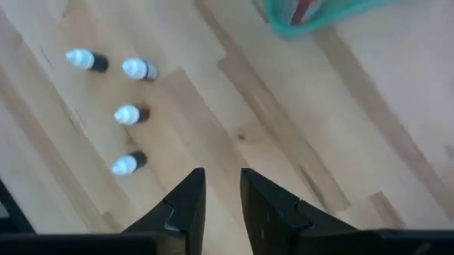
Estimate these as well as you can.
**How far past the fingertips, in the pointing direction, is the tiny white-capped food coloring bottle at column 138, row 69?**
13.5 cm ahead.

**How would the gripper need to translate, in its own coordinates, for its tips to touch the green tray at column 337, row 12?**
I'd say 7.8 cm right, 7.6 cm up and 9.1 cm forward.

**Lateral offset, tool tip to the tiny white-capped food coloring bottle at column 138, row 69?**
Just about 6.9 cm left.

**How far above or below the gripper's pointing line is the tiny white-capped food coloring bottle at column 138, row 69 in the wrist camera image?**
Go 3.5 cm up.

